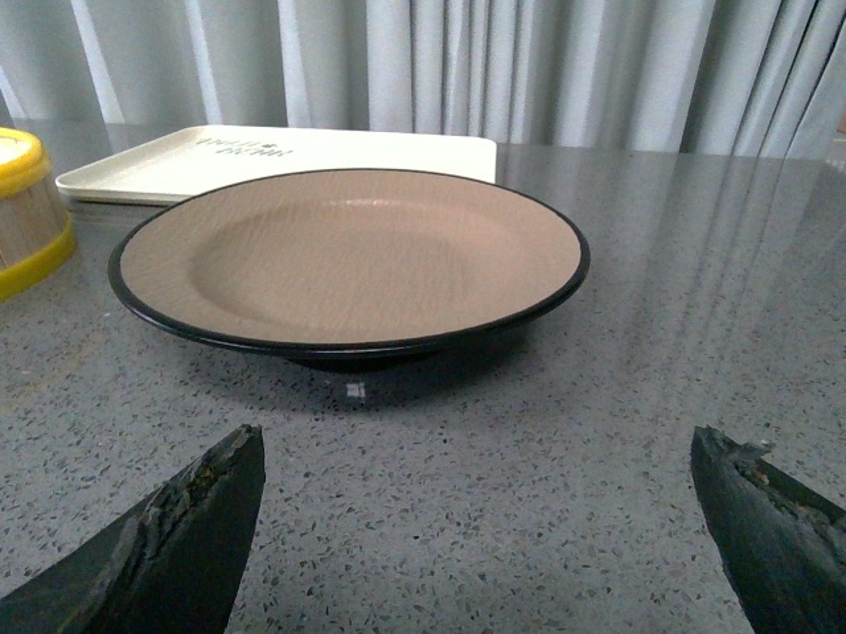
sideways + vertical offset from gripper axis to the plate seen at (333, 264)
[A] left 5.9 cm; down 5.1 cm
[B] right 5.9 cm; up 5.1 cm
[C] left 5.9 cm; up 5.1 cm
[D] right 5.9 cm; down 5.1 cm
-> [A]
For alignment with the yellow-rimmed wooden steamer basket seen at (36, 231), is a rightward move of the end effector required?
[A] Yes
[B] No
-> [B]
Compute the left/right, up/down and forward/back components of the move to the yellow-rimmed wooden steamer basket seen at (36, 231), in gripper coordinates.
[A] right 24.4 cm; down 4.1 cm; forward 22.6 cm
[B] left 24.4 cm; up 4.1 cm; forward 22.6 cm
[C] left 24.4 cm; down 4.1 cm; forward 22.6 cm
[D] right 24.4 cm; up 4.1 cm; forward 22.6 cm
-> [C]
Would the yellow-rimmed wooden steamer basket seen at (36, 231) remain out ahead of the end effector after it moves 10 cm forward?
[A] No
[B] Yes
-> [B]
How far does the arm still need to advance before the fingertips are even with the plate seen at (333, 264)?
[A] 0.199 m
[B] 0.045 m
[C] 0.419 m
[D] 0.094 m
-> [A]
